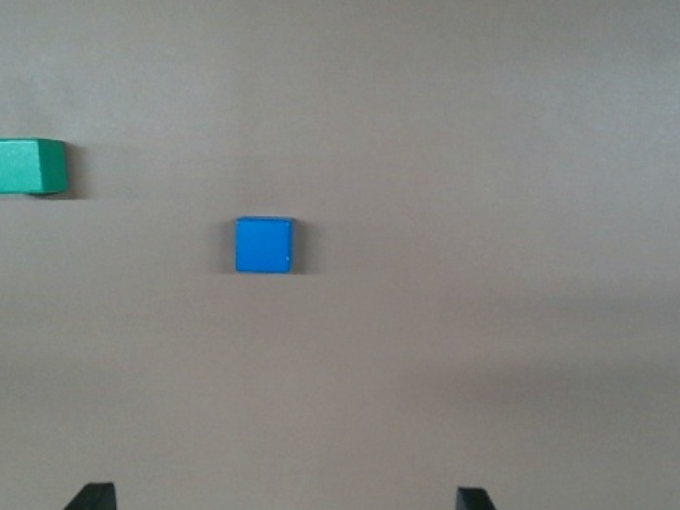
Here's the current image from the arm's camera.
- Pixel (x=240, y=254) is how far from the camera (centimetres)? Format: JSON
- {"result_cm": 54.5}
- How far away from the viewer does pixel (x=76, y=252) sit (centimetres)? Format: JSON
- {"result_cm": 58.5}
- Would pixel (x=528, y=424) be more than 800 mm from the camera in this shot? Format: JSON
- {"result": false}
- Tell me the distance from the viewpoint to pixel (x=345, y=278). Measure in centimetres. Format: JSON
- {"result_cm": 58.8}
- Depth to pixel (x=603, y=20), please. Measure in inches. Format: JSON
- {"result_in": 21.9}
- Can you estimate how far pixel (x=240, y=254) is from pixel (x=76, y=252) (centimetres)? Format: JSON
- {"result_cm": 18.0}
